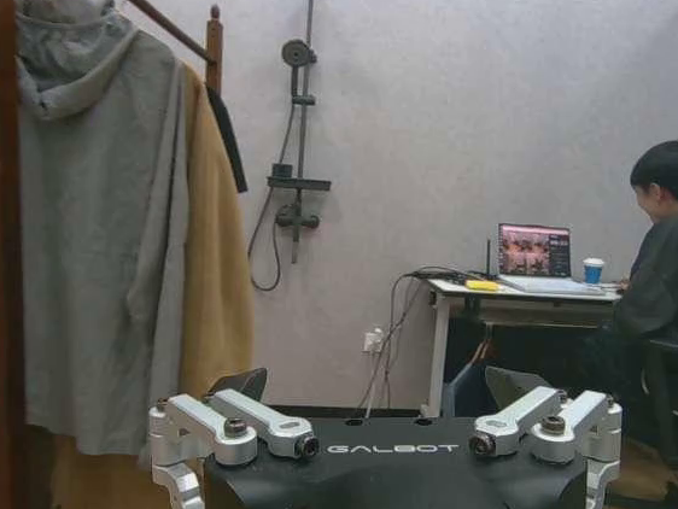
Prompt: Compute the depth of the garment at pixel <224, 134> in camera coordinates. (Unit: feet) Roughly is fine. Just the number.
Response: 3

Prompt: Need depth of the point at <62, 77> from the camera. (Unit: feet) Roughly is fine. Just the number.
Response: 2

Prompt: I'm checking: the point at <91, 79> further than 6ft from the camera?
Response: no

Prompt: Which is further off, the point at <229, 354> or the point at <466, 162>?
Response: point at <466, 162>

